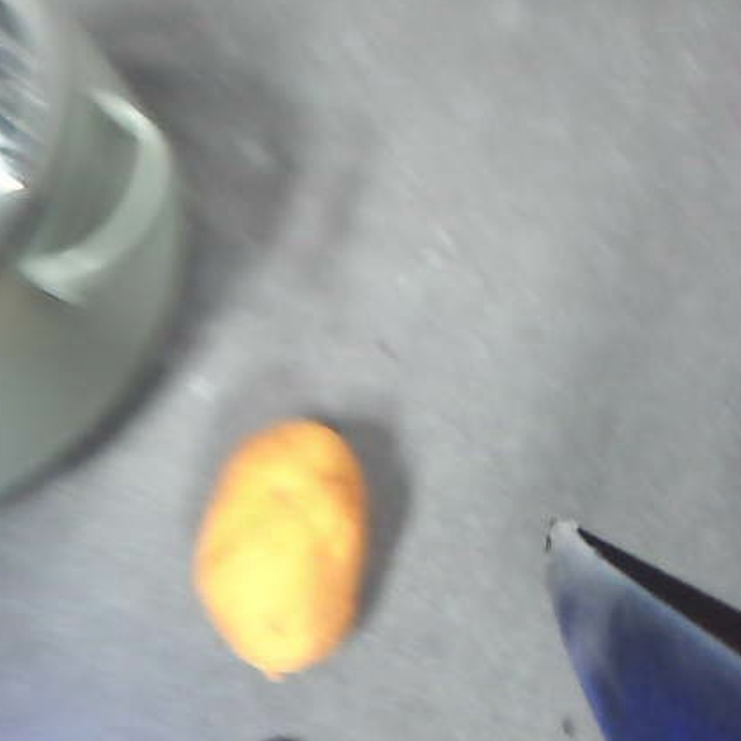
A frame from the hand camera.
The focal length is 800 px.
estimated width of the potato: 66 mm
